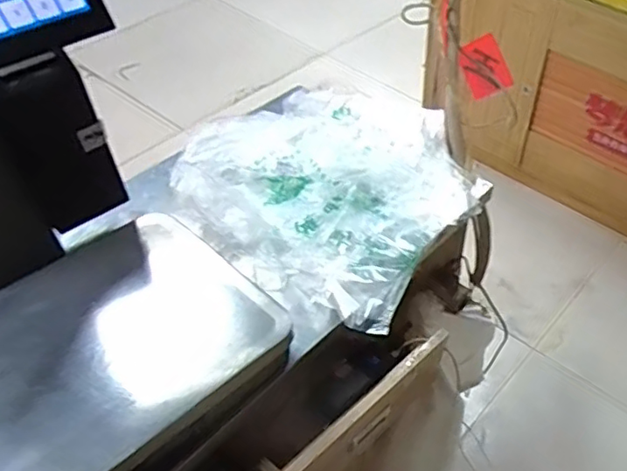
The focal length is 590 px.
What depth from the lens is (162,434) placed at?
0.637 meters

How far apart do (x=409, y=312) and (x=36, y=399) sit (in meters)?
0.572

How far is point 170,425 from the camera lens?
25.29 inches

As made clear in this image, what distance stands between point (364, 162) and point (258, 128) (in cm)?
20.8

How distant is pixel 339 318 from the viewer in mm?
822

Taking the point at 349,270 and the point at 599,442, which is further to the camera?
the point at 599,442

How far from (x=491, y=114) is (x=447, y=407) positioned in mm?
1508

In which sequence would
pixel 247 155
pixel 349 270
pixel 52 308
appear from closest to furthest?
1. pixel 52 308
2. pixel 349 270
3. pixel 247 155

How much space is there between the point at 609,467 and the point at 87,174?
57.09 inches

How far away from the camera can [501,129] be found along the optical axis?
2.239 metres

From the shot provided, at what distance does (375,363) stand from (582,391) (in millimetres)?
1048

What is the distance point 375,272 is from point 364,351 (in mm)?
146

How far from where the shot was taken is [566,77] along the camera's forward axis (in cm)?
195.9

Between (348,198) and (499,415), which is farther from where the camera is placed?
(499,415)

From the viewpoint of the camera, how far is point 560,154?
7.037ft

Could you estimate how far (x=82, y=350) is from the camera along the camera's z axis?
2.374 feet

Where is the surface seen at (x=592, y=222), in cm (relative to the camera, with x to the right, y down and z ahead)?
(105.5, -5.2, 212.1)

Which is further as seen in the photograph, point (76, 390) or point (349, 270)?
point (349, 270)

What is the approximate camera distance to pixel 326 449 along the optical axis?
763mm

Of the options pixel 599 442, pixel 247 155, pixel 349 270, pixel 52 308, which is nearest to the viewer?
pixel 52 308

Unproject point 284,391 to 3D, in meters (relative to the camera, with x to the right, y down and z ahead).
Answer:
(-0.038, 0.225, 0.852)

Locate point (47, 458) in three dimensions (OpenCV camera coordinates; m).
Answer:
(-0.259, 0.223, 0.623)

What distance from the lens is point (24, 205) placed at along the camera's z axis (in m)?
0.810
